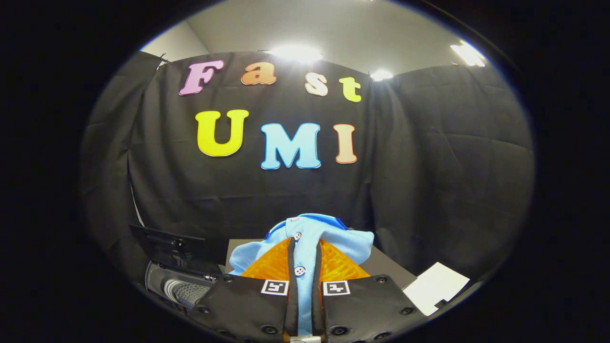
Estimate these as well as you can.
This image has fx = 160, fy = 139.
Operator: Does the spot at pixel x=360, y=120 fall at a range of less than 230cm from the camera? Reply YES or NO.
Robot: YES
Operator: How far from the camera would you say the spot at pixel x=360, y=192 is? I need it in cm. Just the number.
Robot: 107.5
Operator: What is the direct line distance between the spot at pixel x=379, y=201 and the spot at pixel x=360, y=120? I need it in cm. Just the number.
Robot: 68.4
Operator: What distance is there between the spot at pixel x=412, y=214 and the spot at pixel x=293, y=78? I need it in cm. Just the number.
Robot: 127.1
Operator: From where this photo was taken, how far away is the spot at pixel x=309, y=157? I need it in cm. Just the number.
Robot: 94.0
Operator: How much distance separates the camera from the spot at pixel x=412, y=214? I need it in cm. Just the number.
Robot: 77.8
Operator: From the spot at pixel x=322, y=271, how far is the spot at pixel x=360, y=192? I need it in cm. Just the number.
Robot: 105.9
